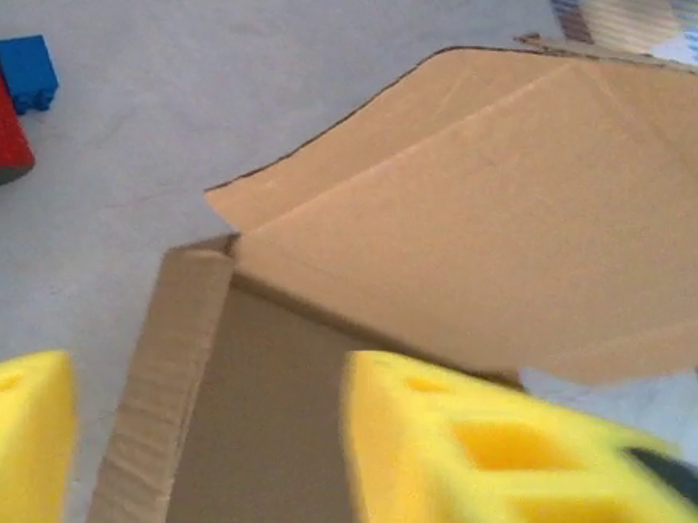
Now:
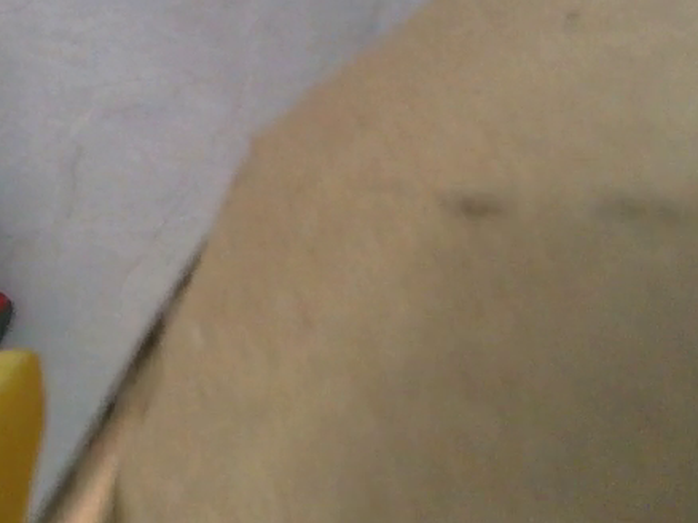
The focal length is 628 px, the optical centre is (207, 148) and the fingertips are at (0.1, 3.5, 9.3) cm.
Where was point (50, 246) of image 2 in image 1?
[72, 152]
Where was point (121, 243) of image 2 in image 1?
[118, 187]
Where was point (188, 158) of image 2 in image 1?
[191, 171]
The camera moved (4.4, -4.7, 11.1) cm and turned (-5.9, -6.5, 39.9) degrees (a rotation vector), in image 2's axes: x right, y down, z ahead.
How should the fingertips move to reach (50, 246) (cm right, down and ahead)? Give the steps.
In image 1: (72, 152)
Lens distortion: small
Corrected for the turn = (72, 152) rotated by (5.9, 6.5, -39.9) degrees = (152, 153)
Parallax in x = 152 - 50 = 102 px
Pixels from centre = 152 - 207 = -55 px
Depth = (focal length * move right - pixels from centre * move ahead) / parallax = (628 * 4.4 - (-55) * 11.1) / 102 = (2763.2 - (-610.5)) / 102 = 3373.7 / 102 = 33.1 cm
Right of the camera = (x - centre x) * depth / focal length = (50 - 207) * 33.1 / 628 = -8.3 cm
Down from the camera = (y - centre y) * depth / focal length = (246 - 148) * 33.1 / 628 = 5.2 cm
From the fingertips = (right, down, depth) - fingertips = (-8.3, 5.2, 33.1) - (0.1, 3.5, 9.3) = (-8.4, 1.7, 23.8) cm
Between the fingers? no
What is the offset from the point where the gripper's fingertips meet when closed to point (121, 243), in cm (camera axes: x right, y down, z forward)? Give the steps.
In image 1: (118, 187)
Lens distortion: small
Corrected for the turn = (118, 187) rotated by (5.9, 6.5, -39.9) degrees = (208, 151)
Parallax in y = 151 - 243 = -92 px
Pixels from centre = 151 - 148 = 3 px
Depth = (focal length * move down - pixels from centre * move ahead) / parallax = (628 * (-4.7) - 3 * 11.1) / (-92) = (-2951.6 - 33.3) / (-92) = -2984.9 / (-92) = 32.4 cm
Right of the camera = (x - centre x) * depth / focal length = (121 - 207) * 32.4 / 628 = -4.4 cm
Down from the camera = (y - centre y) * depth / focal length = (243 - 148) * 32.4 / 628 = 4.9 cm
From the fingertips = (right, down, depth) - fingertips = (-4.4, 4.9, 32.4) - (0.1, 3.5, 9.3) = (-4.5, 1.4, 23.1) cm
Between the fingers? no
